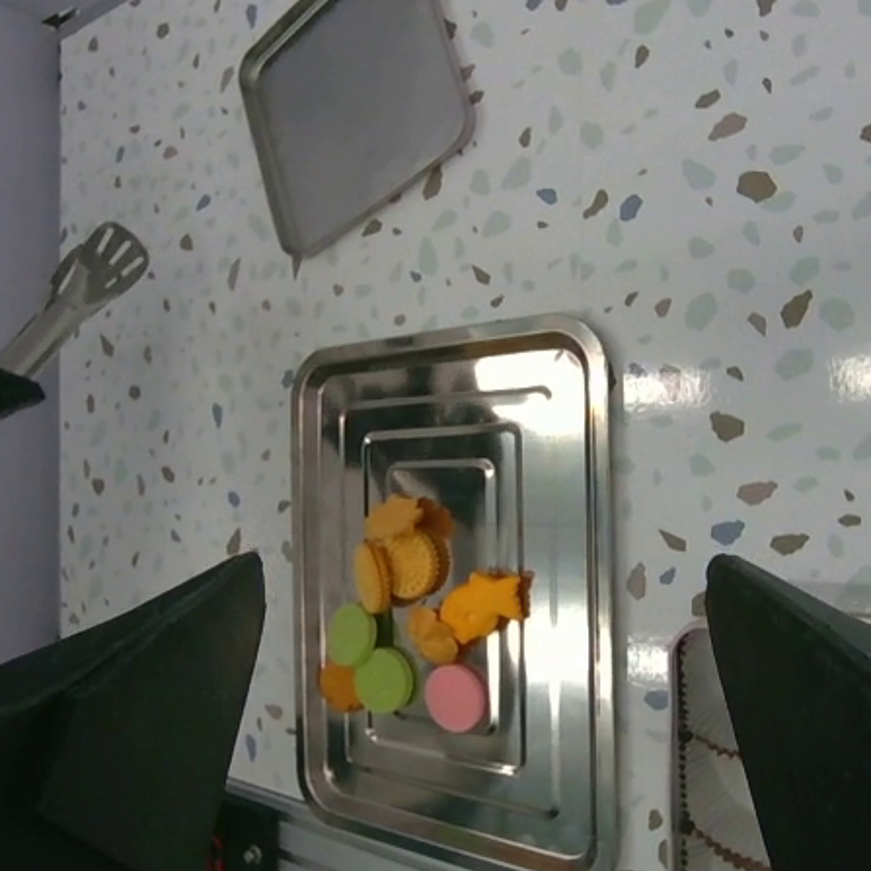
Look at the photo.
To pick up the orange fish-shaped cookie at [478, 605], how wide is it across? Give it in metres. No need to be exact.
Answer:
0.03 m, roughly.
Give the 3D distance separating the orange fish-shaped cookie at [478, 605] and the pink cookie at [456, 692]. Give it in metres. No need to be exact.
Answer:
~0.07 m
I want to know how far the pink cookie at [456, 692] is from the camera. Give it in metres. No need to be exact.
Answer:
Maybe 0.50 m.
